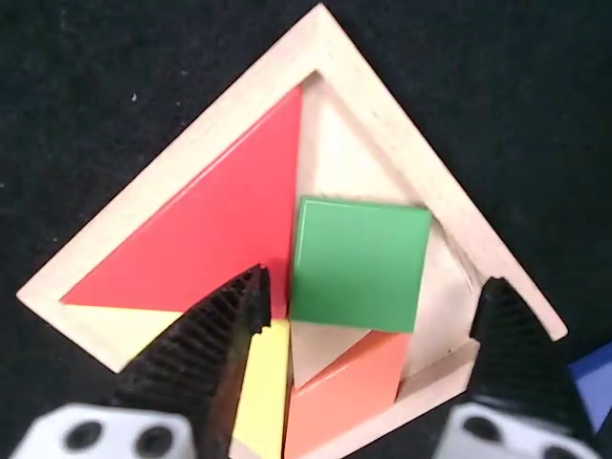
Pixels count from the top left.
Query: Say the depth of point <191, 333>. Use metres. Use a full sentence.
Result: Relative to the camera, point <191, 333> sits at a depth of 0.098 metres.
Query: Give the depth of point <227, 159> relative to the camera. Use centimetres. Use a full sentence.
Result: The depth of point <227, 159> is 11.3 centimetres.
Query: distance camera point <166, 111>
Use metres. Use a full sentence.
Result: Point <166, 111> has a depth from the camera of 0.115 metres.
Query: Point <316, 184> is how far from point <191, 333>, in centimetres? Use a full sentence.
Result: As the crow flies, point <191, 333> to point <316, 184> is 5.2 centimetres.
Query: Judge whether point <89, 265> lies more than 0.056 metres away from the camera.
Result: Yes
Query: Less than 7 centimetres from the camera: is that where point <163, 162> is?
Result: No
